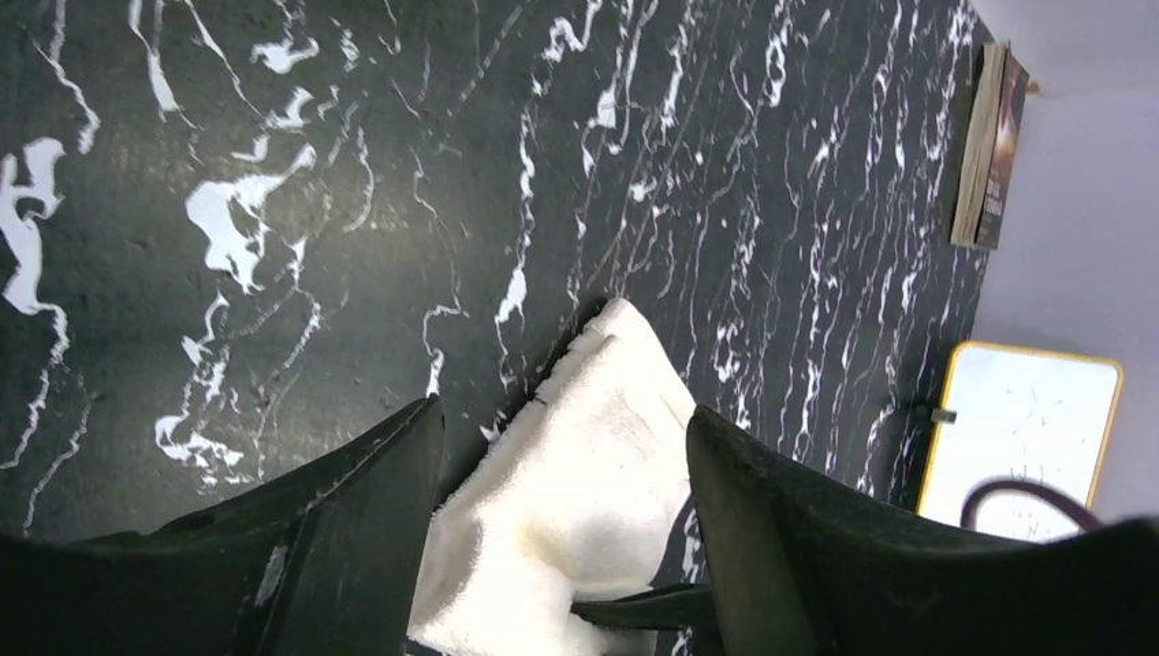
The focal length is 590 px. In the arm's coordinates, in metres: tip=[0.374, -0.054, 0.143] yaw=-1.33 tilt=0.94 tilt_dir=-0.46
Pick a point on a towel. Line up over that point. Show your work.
Towel: pixel (552, 525)
Going straight down, the gripper lands at: (361, 332)
Offset right in the image ≈ 0.079 m
Offset up in the image ≈ -0.106 m
Image right, in the arm's axes = (cos(yaw), sin(yaw)) = (cos(-1.33), sin(-1.33)) = (0.238, -0.971)
Image up, in the arm's axes = (-sin(yaw), cos(yaw)) = (0.971, 0.238)
Move = offset right × image right + offset up × image up = 0.079 × (0.238, -0.971) + (-0.106) × (0.971, 0.238) = (-0.084, -0.102) m
Goal = tip + move = (0.374, -0.054) + (-0.084, -0.102) = (0.290, -0.156) m
Length of the move = √((-0.084)² + (-0.102)²) = 0.132 m
Lined up before moving (within 0.02 m)? 0.132 ≥ 0.02, so no
